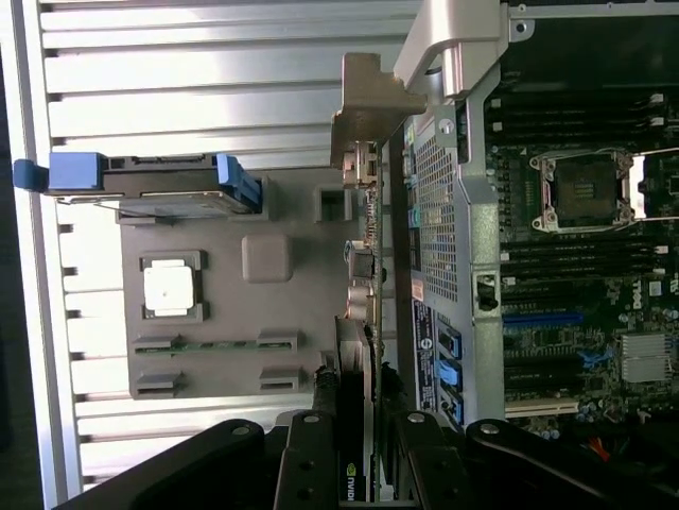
Q1. Please estimate how far pixel (462, 173) lies from the holder near (223, 320). Use inches. Just the number.
A1. 10

Q2. What's the as-the-crow-flies distance from pixel (65, 213) to pixel (246, 238)? Use inches. Just the number.
A2. 10

Q3. Camera-to-pixel (301, 15) range? Use inches. Just the number.
A3. 15

Q4. Tell me the distance from the camera to the holder near (223, 320). Use inches. Just the number.
A4. 15

Q5. I'd like the distance from the camera to pixel (38, 457). Use inches. Just the number.
A5. 16

Q6. What's the straight distance from pixel (38, 457) over to pixel (301, 15)? Use inches. Just the number.
A6. 19

Q7. Tell me how far it is between pixel (237, 362) and pixel (72, 213). Use inches. Just the number.
A7. 8

